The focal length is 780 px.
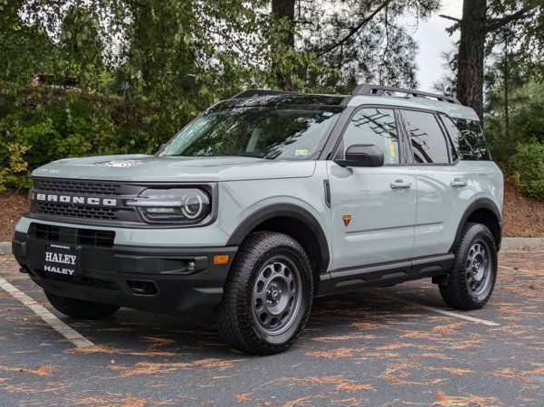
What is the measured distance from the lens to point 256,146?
6.09 metres

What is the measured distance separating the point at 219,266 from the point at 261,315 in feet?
2.02

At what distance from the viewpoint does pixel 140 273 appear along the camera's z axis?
16.1 ft

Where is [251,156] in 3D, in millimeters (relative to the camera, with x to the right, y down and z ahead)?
(-160, -357, 5968)

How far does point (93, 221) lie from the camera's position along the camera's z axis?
5.17 metres

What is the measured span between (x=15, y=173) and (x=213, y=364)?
915 centimetres

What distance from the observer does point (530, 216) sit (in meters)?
15.8

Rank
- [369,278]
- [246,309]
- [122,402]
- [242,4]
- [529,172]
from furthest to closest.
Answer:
[529,172]
[242,4]
[369,278]
[246,309]
[122,402]

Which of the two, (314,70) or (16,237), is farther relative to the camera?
(314,70)

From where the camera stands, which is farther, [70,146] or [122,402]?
[70,146]

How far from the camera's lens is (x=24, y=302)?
7280mm

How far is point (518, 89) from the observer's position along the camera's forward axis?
1795 cm

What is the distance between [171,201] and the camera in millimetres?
4970

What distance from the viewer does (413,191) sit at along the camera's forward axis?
21.6ft

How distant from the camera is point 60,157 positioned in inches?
525

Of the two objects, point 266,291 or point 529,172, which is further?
point 529,172

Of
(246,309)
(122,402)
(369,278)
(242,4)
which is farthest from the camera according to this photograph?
(242,4)

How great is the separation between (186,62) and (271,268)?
289 inches

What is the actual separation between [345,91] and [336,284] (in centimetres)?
1148

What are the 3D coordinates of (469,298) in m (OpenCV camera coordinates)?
(1.85, 0.89, 7.33)

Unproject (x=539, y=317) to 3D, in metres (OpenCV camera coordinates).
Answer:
(2.46, 1.05, 7.17)

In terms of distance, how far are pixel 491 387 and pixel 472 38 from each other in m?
12.3

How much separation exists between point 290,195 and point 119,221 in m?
1.21
